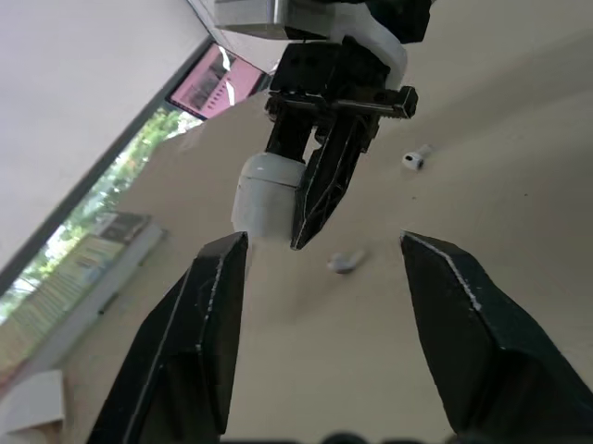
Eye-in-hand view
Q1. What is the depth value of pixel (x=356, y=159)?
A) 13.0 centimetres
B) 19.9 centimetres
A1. B)

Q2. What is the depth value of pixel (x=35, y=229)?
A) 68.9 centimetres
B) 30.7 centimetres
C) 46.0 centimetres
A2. A)

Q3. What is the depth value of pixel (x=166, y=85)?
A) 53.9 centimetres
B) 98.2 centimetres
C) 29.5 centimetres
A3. B)

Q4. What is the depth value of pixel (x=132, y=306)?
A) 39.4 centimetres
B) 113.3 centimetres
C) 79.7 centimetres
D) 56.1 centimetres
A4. A)

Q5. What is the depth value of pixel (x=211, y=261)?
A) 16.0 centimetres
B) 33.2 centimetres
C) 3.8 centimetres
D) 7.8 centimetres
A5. D)

